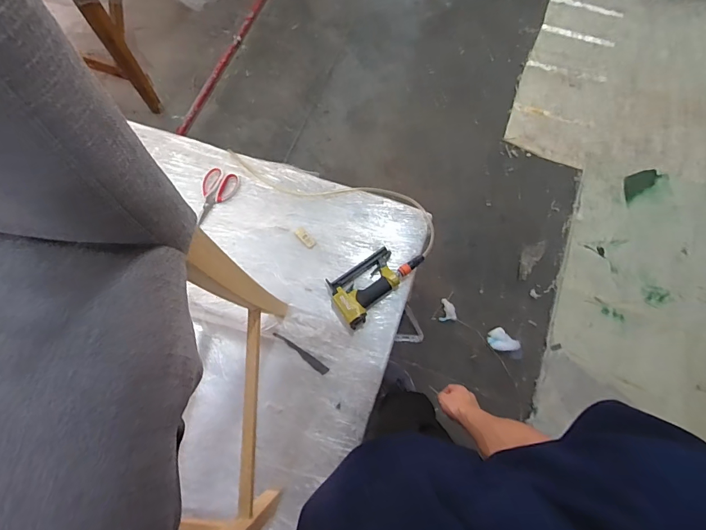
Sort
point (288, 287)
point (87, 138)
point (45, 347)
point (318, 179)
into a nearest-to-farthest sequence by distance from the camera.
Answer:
1. point (87, 138)
2. point (45, 347)
3. point (288, 287)
4. point (318, 179)

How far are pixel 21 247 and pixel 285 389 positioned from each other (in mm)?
717

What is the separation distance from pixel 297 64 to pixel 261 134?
54.8 cm

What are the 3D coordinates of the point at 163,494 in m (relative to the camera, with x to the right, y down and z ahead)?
(-0.155, 0.188, 0.325)

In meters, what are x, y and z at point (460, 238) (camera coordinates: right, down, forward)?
(0.484, -0.121, 1.796)

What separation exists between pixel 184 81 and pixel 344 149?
3.030 ft

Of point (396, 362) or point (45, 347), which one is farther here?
point (396, 362)

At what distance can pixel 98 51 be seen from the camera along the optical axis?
2.183 meters

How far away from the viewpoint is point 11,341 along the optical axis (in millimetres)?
298

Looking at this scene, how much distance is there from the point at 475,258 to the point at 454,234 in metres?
0.144

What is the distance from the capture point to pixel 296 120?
2.013 meters

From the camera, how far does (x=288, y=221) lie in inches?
42.99

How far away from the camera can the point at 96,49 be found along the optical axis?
7.100 feet

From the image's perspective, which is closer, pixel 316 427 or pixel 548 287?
pixel 316 427

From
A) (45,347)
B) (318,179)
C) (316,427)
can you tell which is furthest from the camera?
(318,179)

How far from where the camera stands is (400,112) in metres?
2.097

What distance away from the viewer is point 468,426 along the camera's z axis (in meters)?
0.727

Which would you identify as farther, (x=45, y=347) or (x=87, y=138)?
(x=45, y=347)

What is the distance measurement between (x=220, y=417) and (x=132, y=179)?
78.4cm

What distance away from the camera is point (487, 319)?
1.630 m

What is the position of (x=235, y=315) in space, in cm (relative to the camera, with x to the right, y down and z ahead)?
(-30.4, 13.1, 102.8)

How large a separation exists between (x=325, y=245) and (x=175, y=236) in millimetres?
705

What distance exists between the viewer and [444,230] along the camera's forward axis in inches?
70.87
